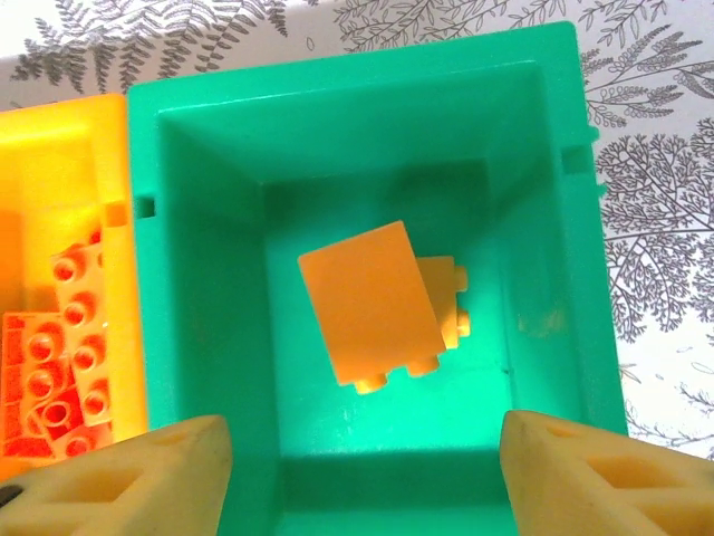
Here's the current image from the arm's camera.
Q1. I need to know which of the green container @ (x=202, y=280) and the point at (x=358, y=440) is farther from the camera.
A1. point at (x=358, y=440)

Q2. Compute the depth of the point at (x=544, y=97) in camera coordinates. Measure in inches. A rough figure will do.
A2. 4

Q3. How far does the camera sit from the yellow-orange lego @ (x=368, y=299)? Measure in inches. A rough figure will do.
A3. 5

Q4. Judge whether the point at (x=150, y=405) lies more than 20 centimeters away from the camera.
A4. no

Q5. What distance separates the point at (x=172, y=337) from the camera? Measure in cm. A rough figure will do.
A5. 11

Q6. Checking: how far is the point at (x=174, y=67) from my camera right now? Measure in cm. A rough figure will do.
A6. 20

